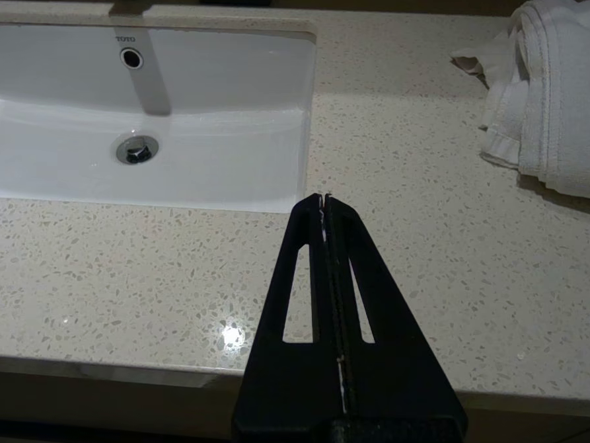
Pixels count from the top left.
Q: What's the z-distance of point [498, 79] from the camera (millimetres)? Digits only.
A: 375
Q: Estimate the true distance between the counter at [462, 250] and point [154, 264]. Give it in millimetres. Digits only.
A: 187
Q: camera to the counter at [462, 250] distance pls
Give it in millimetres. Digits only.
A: 265
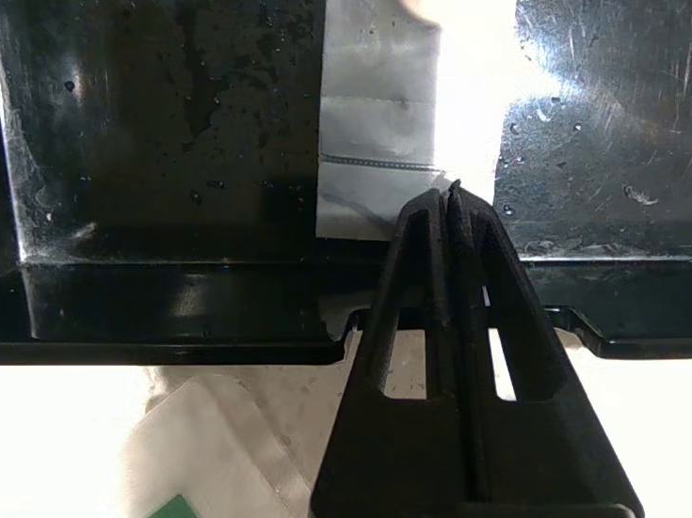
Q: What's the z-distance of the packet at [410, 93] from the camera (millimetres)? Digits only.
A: 134
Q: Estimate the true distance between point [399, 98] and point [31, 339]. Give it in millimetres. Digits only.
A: 86
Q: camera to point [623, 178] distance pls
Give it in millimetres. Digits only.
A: 137
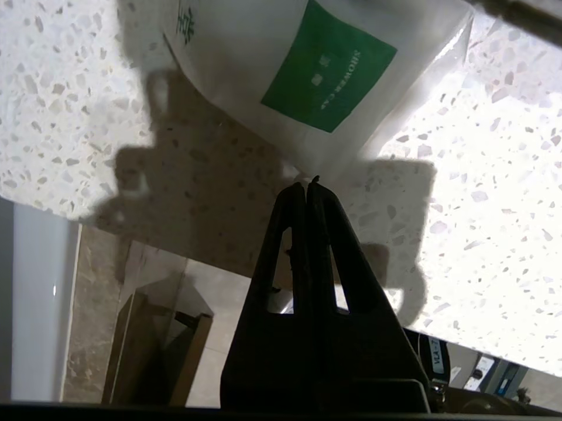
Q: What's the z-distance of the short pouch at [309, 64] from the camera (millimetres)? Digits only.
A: 96
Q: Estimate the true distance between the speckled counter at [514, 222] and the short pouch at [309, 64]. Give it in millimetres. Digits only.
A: 99
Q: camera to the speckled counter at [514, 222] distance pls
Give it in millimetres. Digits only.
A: 141
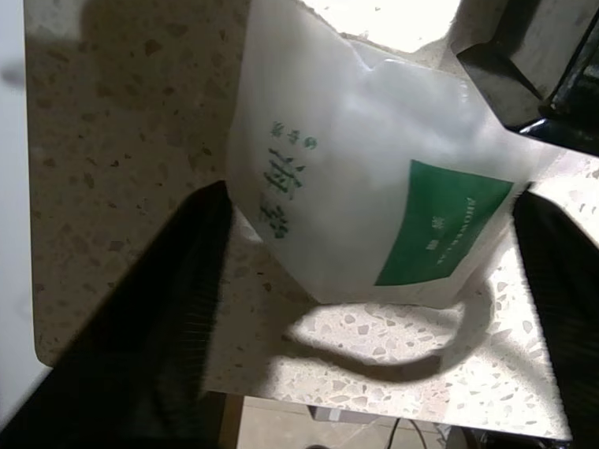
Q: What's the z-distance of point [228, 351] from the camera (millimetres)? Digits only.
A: 164
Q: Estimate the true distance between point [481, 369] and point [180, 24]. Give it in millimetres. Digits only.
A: 136
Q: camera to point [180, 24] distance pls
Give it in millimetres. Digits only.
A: 117
